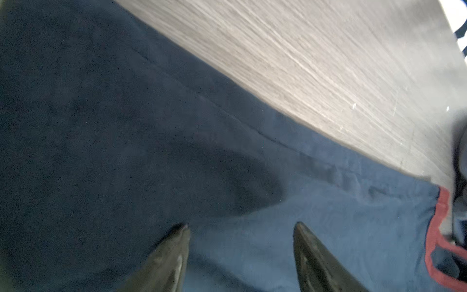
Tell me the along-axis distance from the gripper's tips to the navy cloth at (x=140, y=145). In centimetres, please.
1.6
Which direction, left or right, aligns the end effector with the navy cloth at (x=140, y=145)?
left
